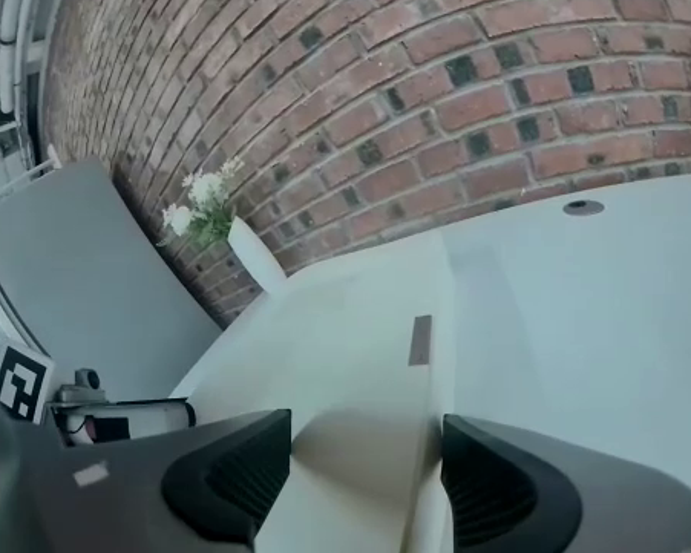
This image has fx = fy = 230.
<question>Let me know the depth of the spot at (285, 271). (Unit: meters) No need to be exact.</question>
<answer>It's roughly 0.64 meters from the lens.</answer>
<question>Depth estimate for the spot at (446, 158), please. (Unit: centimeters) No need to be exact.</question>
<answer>About 35 centimeters.</answer>
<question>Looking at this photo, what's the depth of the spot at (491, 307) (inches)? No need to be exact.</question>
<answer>The spot at (491, 307) sits about 8 inches away.</answer>
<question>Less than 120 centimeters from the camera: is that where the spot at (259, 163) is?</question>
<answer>Yes.</answer>
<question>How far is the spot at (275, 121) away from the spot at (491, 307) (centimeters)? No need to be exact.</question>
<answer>Approximately 49 centimeters.</answer>
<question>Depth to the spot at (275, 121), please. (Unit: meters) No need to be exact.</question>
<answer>0.42 meters or so.</answer>
